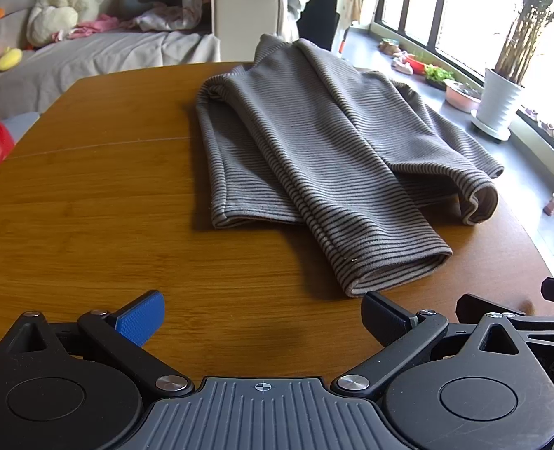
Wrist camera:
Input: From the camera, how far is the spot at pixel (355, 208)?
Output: 0.220 m
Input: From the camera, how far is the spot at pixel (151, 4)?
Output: 1.134 m
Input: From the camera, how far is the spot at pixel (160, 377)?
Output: 0.064 m
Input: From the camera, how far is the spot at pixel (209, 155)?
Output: 0.266 m
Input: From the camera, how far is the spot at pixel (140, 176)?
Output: 0.258 m
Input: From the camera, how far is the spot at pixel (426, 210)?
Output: 0.254 m
